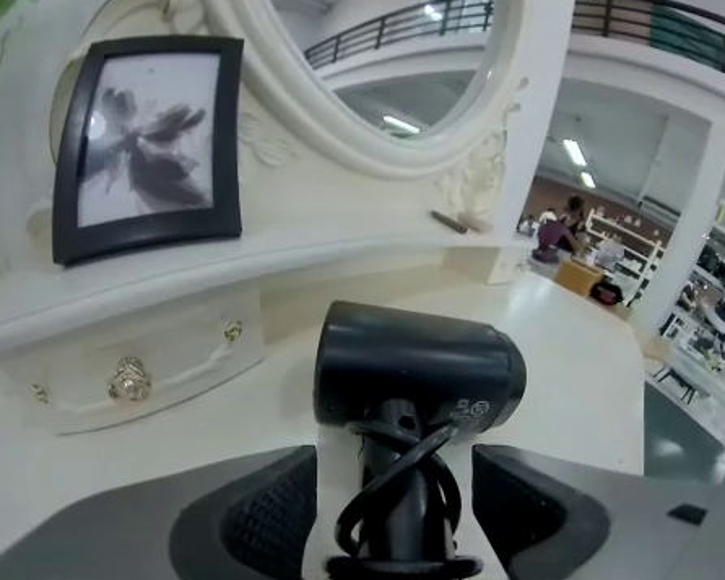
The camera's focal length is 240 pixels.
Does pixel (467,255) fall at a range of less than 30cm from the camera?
No

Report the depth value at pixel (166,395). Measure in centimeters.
12

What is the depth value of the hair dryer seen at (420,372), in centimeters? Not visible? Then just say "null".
11

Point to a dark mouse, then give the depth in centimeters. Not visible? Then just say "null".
null

